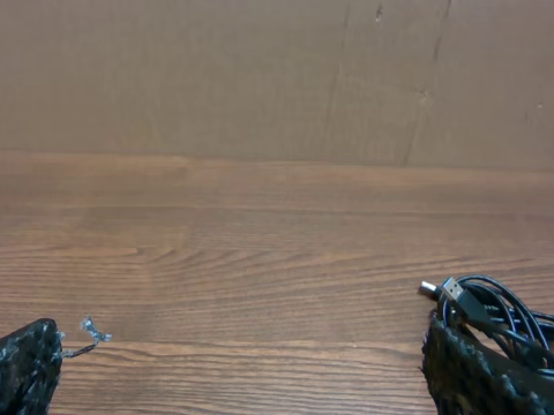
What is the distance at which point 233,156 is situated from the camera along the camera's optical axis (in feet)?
2.042

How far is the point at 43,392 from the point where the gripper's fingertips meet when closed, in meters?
0.049

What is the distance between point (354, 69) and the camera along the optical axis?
1.887ft

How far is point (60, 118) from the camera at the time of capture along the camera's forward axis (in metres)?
0.560

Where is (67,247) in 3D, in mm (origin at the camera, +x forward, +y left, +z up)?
(376, 220, -42)

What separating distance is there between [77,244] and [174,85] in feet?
0.950

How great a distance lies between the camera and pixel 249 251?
1.319 ft

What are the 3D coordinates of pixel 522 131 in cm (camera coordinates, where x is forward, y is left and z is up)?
(65.9, -41.0, 12.7)

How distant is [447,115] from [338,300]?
1.390 ft

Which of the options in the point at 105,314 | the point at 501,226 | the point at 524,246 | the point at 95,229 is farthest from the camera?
the point at 501,226

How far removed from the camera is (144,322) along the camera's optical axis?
304 millimetres

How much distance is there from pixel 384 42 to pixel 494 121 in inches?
9.41

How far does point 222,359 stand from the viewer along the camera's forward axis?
0.282 m

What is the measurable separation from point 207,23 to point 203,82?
0.081 metres

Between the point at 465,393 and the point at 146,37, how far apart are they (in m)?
0.566

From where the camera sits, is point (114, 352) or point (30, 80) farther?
point (30, 80)

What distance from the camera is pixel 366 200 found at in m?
0.532

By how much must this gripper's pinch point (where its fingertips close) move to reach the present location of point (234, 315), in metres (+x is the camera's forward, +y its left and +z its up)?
(0.228, 0.029, -0.060)

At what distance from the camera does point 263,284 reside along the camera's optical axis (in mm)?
360

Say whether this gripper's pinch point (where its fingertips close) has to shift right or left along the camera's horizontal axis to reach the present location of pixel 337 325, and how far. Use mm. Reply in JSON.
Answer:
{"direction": "right", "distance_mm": 60}

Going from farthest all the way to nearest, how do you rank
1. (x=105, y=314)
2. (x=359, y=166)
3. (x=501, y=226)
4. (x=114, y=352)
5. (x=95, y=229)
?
(x=359, y=166) > (x=501, y=226) > (x=95, y=229) > (x=105, y=314) > (x=114, y=352)

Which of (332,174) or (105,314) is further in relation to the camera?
(332,174)

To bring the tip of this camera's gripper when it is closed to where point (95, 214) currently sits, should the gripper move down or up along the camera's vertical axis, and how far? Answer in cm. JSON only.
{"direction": "up", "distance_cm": 2.5}

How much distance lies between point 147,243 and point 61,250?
0.284ft

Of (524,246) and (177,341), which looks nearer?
(177,341)

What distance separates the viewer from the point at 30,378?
0.255 feet

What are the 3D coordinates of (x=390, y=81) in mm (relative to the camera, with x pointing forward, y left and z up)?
(591, -173, 195)
